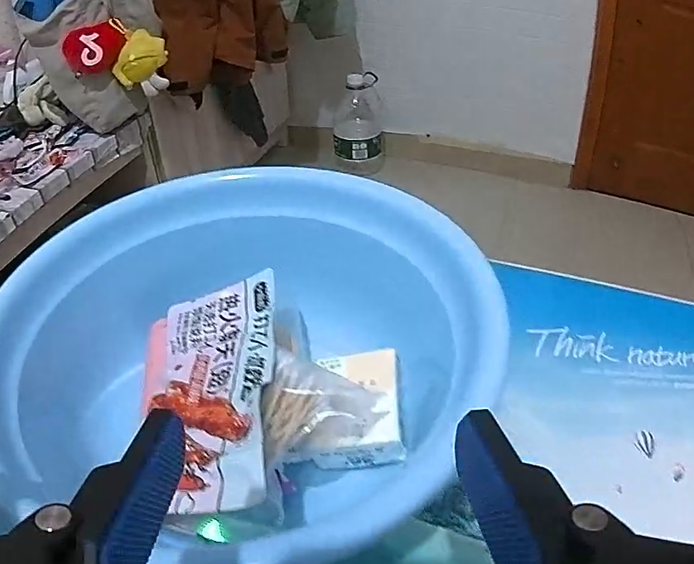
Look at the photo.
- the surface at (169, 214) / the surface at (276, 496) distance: 19.5 cm
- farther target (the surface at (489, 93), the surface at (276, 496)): the surface at (489, 93)
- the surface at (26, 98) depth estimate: 92.4 cm
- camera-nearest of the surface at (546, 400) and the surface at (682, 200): the surface at (546, 400)
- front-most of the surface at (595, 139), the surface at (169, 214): the surface at (169, 214)
